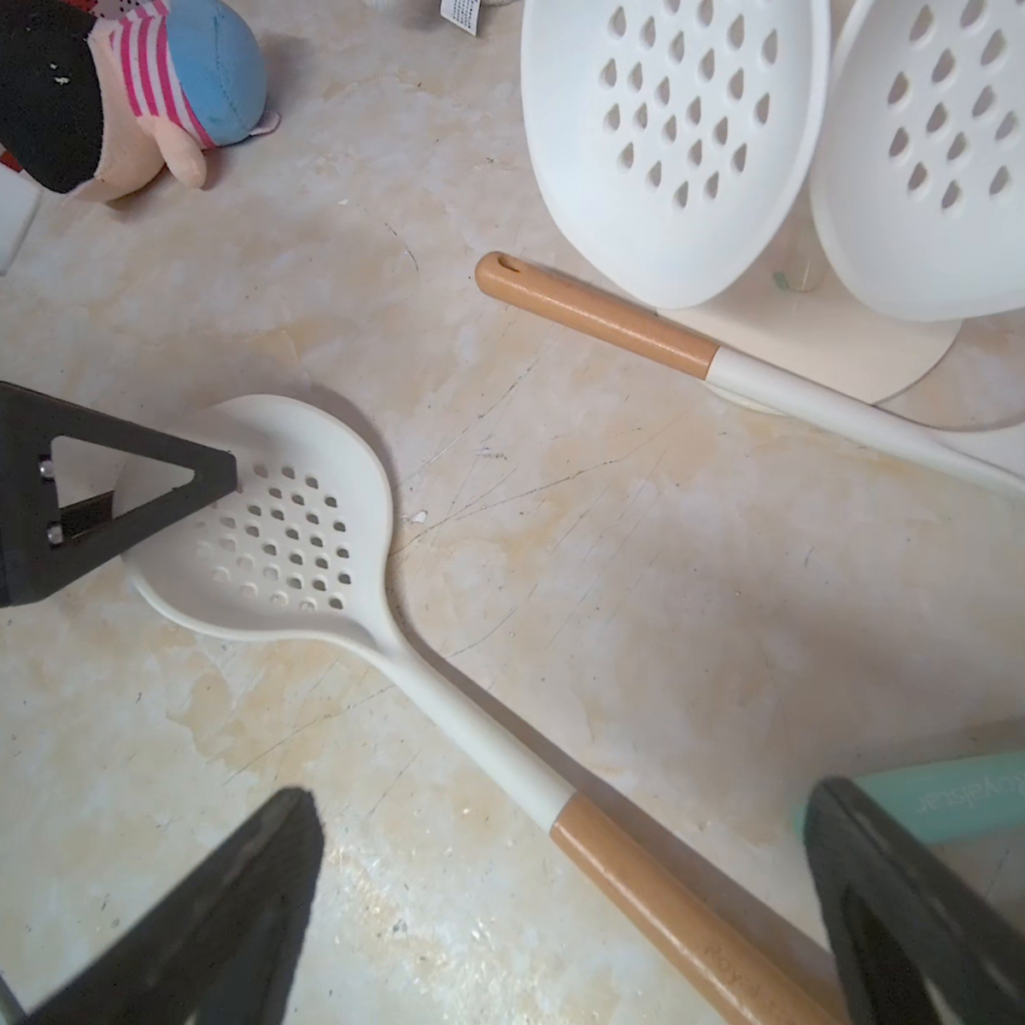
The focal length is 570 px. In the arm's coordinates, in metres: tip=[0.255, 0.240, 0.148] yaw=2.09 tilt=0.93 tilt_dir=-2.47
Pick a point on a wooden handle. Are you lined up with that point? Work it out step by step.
Wooden handle: at (663, 906)
Spot straight below the gripper: (634, 817)
Error right in the picture ≈ 0.010 m
Error up in the picture ≈ -0.025 m
Picture right, in the arm's axes = (cos(yaw), sin(yaw)) = (cos(2.09), sin(2.09)) = (-0.496, 0.868)
Picture up, in the arm's axes = (-sin(yaw), cos(yaw)) = (-0.868, -0.496)
Move = error right × picture right + error up × picture up = 0.010 × (-0.496, 0.868) + (-0.025) × (-0.868, -0.496) = (0.017, 0.021) m
Target = tip + move = (0.255, 0.240) + (0.017, 0.021) = (0.272, 0.261) m
Length of the move = √(0.017² + 0.021²) = 0.027 m
Lined up (within 0.02 m)? 0.027 ≥ 0.02, so no
